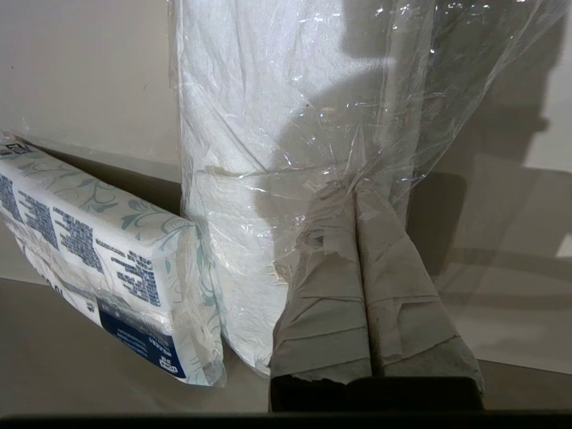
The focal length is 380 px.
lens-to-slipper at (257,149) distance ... 15.9 cm
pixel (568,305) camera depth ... 14.6 cm
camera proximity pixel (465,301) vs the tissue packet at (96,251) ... pixel (465,301)
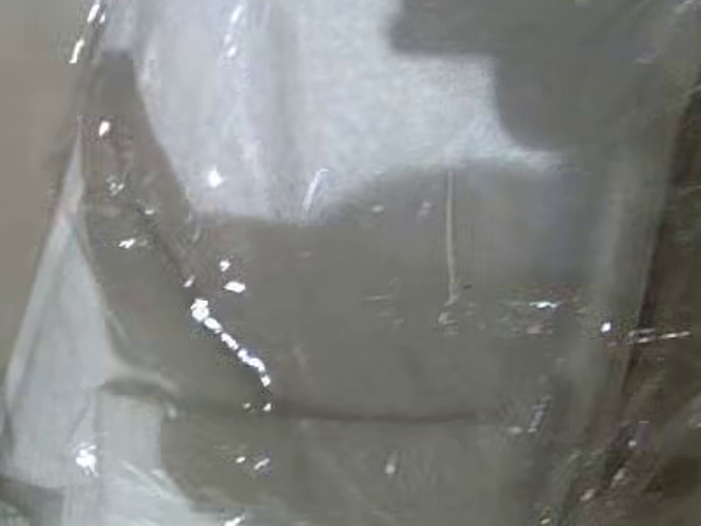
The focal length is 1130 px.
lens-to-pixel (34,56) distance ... 21.4 cm
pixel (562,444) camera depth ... 17.2 cm
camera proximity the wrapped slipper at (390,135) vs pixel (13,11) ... the wrapped slipper at (390,135)
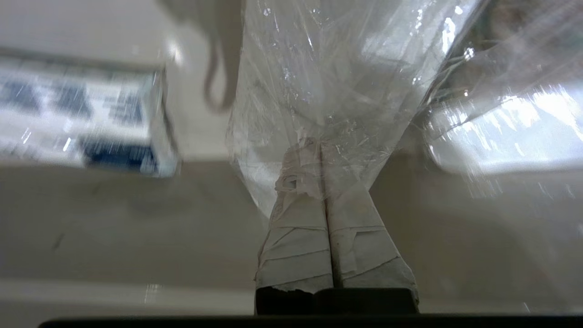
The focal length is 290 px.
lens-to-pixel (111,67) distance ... 23.3 cm
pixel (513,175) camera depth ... 24.8 cm
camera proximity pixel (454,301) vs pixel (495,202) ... pixel (454,301)
